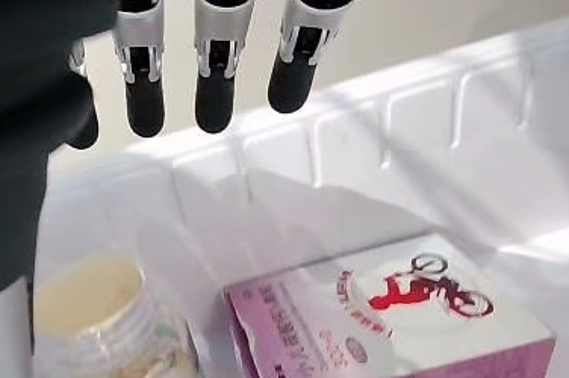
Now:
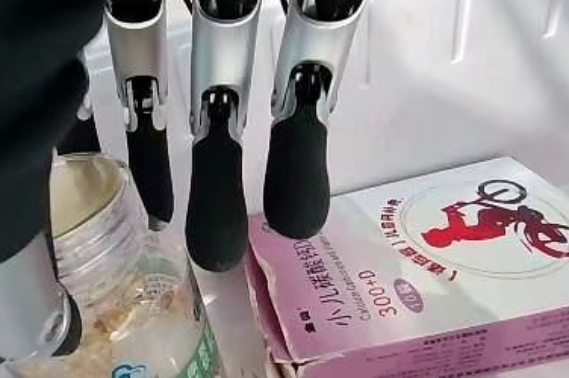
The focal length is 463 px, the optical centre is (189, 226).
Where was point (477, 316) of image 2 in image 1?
[408, 366]
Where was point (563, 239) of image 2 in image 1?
[473, 303]
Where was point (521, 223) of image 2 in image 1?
[442, 289]
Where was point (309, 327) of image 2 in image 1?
[281, 377]
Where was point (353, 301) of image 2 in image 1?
[315, 356]
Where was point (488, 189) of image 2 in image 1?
[418, 262]
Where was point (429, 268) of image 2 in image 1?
[372, 328]
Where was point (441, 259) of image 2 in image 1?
[381, 320]
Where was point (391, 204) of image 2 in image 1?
[344, 275]
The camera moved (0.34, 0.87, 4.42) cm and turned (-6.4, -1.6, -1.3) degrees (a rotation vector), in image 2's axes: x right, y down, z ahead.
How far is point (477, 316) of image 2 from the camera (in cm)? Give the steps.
In image 1: (408, 366)
Lens distortion: small
With the camera's turn undone = (408, 366) rotated by (6.4, 1.6, 1.3) degrees = (415, 318)
Disparity in x = 415 - 477 = -62 px
Pixels from centre = 415 - 189 = 226 px
Depth = (focal length × move right - pixels from centre × move ahead) / disparity = (463 × 0.34 - 226 × 4.42) / (-62) = (157.42 - 998.92) / (-62) = -841.5 / (-62) = 13.6 cm
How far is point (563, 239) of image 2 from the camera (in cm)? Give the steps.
In image 1: (473, 303)
Lens distortion: small
With the camera's turn undone = (473, 303) rotated by (6.4, 1.6, 1.3) degrees = (486, 258)
Disparity in x = 486 - 563 = -77 px
Pixels from centre = 486 - 189 = 297 px
Depth = (focal length × move right - pixels from centre × move ahead) / disparity = (463 × 0.34 - 297 × 4.42) / (-77) = (157.42 - 1312.74) / (-77) = -1155.32 / (-77) = 15.0 cm
